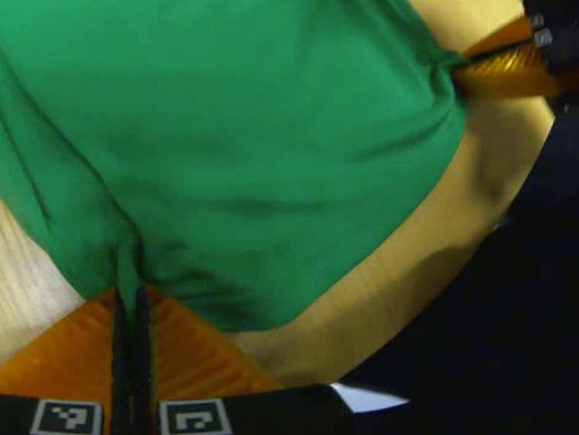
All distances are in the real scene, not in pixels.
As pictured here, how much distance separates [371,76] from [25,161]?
0.203 metres

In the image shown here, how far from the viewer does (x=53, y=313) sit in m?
0.136

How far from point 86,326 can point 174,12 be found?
18.3 centimetres

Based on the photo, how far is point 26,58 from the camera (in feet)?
0.452

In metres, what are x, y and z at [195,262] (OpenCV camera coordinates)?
(-0.038, 0.022, 0.159)

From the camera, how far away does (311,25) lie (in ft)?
0.719

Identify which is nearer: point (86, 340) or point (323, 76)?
point (86, 340)

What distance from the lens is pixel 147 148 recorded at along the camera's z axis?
159 mm

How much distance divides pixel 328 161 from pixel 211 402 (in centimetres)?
14.8

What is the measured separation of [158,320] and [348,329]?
10.9cm

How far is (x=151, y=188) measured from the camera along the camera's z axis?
0.156 m

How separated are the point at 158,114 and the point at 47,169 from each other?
0.058m

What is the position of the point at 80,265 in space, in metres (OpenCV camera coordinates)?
(-0.081, 0.025, 0.140)

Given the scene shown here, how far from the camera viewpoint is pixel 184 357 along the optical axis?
10.5 cm

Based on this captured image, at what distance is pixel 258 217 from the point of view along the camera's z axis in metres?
0.177

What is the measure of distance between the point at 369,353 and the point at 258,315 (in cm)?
7.6

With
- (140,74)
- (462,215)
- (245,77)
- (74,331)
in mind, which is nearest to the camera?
(74,331)

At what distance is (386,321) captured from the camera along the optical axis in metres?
0.211

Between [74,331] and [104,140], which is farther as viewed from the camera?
[104,140]

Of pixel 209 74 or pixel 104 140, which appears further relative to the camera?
pixel 209 74

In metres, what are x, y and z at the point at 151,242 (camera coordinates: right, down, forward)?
(-0.055, 0.012, 0.153)

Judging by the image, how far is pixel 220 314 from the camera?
0.550 ft

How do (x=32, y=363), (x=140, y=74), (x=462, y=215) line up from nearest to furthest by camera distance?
1. (x=32, y=363)
2. (x=140, y=74)
3. (x=462, y=215)
